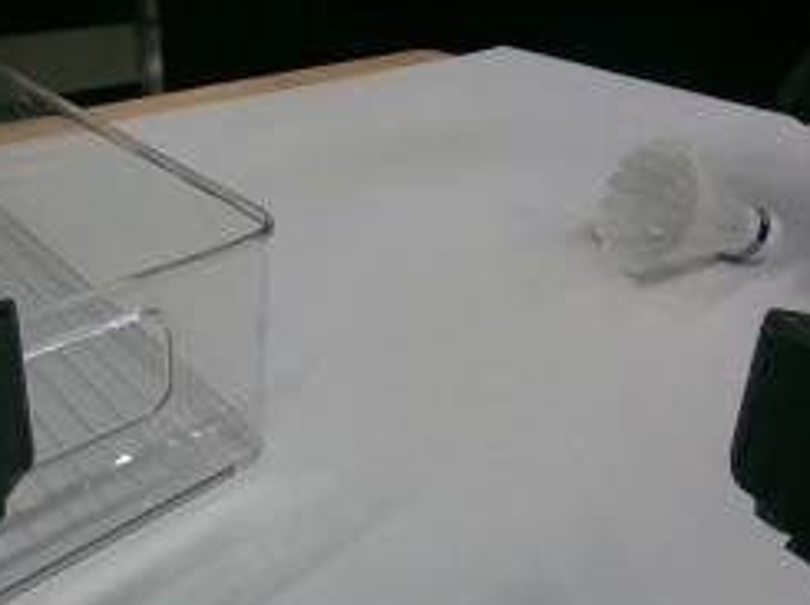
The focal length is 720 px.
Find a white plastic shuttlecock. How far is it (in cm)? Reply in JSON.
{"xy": [672, 219], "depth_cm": 32.7}
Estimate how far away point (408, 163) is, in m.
0.44
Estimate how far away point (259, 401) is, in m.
0.21
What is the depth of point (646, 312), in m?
0.30
